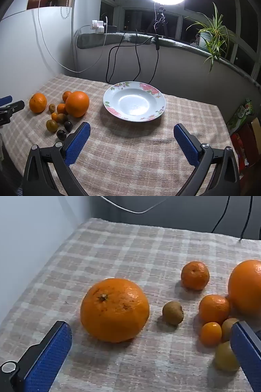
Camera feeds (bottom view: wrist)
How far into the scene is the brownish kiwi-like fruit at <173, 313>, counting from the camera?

About 23.0 centimetres.

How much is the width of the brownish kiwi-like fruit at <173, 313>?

That'd be about 2.5 centimetres.

